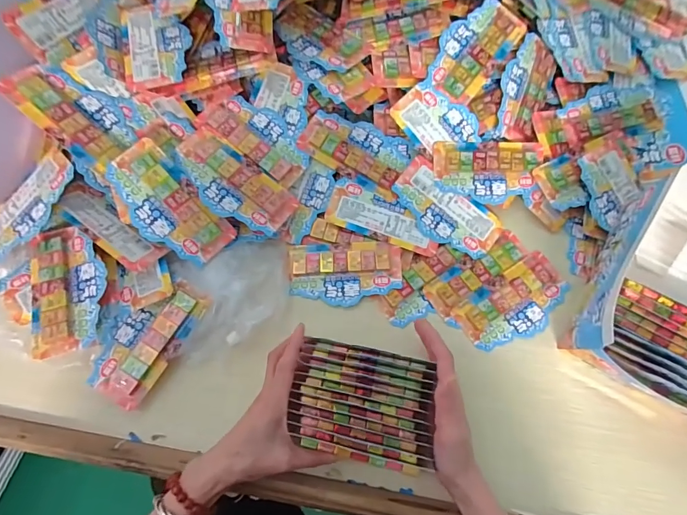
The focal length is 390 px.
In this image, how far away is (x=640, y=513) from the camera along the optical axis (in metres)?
0.393

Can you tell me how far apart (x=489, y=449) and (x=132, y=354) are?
40.6cm

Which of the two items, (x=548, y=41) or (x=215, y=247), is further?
(x=548, y=41)

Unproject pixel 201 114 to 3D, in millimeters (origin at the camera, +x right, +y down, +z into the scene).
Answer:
(-178, -178, 496)

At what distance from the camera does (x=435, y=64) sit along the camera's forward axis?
1.656 feet

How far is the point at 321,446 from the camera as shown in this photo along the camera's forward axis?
37.9 centimetres

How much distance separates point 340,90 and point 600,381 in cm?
46.5

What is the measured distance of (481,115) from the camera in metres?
0.512

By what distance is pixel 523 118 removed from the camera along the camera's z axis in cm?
52.1

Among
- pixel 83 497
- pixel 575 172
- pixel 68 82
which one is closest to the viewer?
pixel 68 82

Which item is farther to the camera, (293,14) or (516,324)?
(293,14)

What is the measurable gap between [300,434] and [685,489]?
40.7 centimetres

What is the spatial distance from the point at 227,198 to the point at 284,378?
8.78 inches

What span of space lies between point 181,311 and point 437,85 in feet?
1.375

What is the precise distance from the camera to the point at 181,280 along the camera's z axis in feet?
1.495

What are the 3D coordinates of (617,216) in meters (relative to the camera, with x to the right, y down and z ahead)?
(0.335, -0.049, 0.478)

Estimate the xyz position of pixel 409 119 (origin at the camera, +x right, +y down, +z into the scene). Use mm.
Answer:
(85, -175, 504)

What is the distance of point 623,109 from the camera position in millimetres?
541

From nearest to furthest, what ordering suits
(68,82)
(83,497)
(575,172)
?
(68,82), (575,172), (83,497)

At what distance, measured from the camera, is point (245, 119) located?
1.644 ft

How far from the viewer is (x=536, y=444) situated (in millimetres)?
418

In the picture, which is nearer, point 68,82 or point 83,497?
point 68,82

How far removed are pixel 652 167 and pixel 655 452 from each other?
35.9 centimetres
